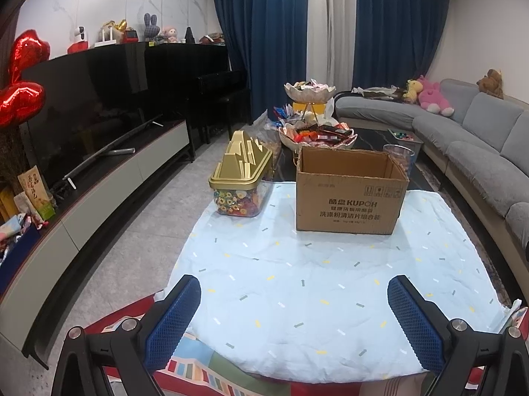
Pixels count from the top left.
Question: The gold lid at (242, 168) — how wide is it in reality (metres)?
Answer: Approximately 0.104 m.

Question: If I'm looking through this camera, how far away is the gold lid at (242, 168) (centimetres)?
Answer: Depth: 51.8 cm.

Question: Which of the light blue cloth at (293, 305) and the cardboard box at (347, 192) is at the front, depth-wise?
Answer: It's the light blue cloth.

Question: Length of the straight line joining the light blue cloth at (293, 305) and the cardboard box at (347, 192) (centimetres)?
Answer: Around 24.4 cm.

